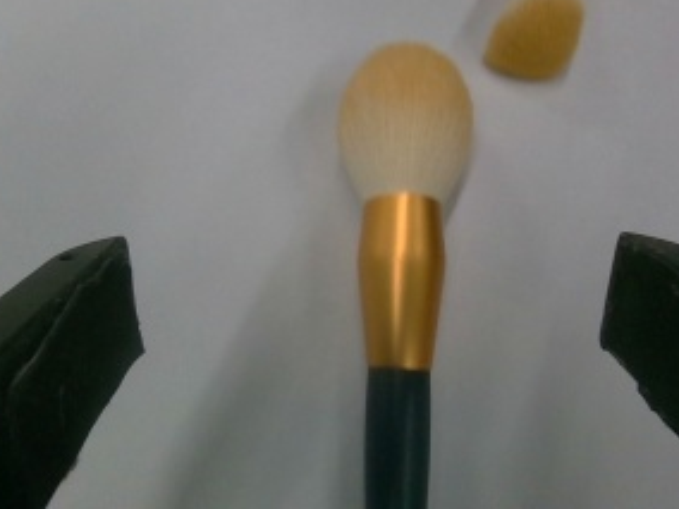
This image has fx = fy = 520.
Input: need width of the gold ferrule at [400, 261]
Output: That'd be about 2.2 cm.
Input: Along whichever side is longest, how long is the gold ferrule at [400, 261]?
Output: I'd say 4.5 cm.
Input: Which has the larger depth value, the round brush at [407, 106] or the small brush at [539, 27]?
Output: The small brush is the farther one.
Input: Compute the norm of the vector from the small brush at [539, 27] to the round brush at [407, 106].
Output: My estimate is 6.8 cm.
